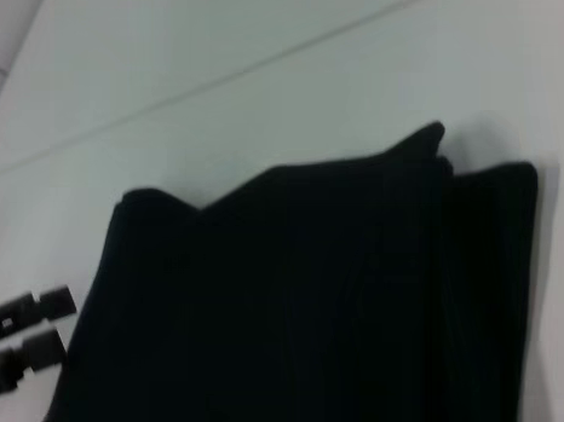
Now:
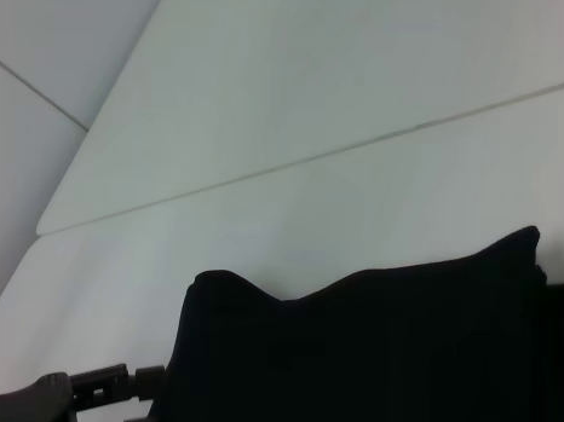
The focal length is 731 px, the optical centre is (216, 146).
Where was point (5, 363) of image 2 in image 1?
out of view
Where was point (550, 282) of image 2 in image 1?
[456, 172]
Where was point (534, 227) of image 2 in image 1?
[438, 123]
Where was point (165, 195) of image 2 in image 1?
[87, 131]
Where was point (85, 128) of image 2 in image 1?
[4, 72]
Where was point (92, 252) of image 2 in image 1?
[18, 195]
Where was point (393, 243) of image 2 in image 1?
[308, 152]
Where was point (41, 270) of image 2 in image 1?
out of view
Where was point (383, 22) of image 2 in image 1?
out of view
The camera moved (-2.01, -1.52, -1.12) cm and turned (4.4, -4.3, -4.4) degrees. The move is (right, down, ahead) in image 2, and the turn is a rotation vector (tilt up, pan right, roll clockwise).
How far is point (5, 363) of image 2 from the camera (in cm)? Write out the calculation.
Match in image 1: out of view, so can't triangulate
Depth by eye ≈ 72.9 cm
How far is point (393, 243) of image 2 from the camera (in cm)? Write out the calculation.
Match in image 1: (308, 152)
Lens distortion: small
Without the rotation = (308, 152) rotated by (-4.4, 4.3, 4.4) degrees = (362, 218)
Parallax in x = 362 - 393 = -31 px
Pixels from centre = 362 - 216 = 146 px
Depth = (focal length · move right - pixels from centre · move ahead) / parallax = (731 · (-2.01) - 146 · (-1.12)) / (-31) = (-1469.31 - (-163.52)) / (-31) = -1305.79 / (-31) = 42.1 cm
